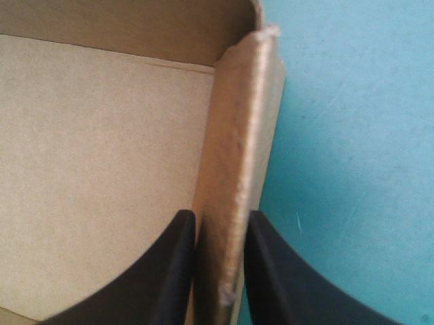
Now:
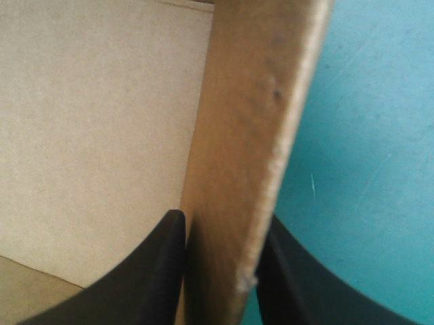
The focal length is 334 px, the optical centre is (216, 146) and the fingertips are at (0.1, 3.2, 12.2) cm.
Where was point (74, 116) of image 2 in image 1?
[74, 165]
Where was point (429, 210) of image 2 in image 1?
[404, 243]
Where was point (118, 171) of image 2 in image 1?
[114, 215]
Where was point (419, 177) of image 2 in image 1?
[392, 213]
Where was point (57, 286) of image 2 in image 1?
out of view
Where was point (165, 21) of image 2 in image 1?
[154, 79]
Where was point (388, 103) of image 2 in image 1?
[358, 148]
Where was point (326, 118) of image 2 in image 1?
[306, 161]
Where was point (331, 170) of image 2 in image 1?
[313, 207]
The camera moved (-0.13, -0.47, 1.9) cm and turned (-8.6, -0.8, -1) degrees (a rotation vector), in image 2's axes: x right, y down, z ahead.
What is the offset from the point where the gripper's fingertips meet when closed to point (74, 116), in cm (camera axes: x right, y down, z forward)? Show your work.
Match in image 1: (74, 165)
Lens distortion: small
With the camera's turn undone = (74, 165) rotated by (8.6, 0.8, 1) degrees = (79, 112)
Parallax in x = 79 − 74 = 5 px, too small to triangulate
Estimated depth ≈ 18.7 cm
Right of the camera ≈ -7.8 cm
Down from the camera ≈ -1.7 cm
Offset = (right, down, depth) − fingertips = (-7.8, -1.7, 18.7) − (0.1, 3.2, 12.2) = (-7.9, -4.9, 6.5) cm
Between the fingers? no
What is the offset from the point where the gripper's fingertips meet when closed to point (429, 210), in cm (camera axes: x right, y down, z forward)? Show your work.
Match in image 1: (404, 243)
Lens distortion: small
With the camera's turn undone = (404, 243) rotated by (8.6, 0.8, 1) degrees = (403, 194)
Parallax in x = 403 − 429 = -26 px
Pixels from centre = 403 − 216 = 187 px
Depth = (focal length × move right − pixels from centre × move ahead) ÷ parallax = (334 × (-0.13) − 187 × 1.9) ÷ (-26) = (-43.42 − 355.3) ÷ (-26) = -398.72 ÷ (-26) = 15.3 cm
Right of the camera ≈ 9.6 cm
Down from the camera ≈ 2.9 cm
Offset = (right, down, depth) − fingertips = (9.6, 2.9, 15.3) − (0.1, 3.2, 12.2) = (9.5, -0.3, 3.1) cm
Between the fingers? no
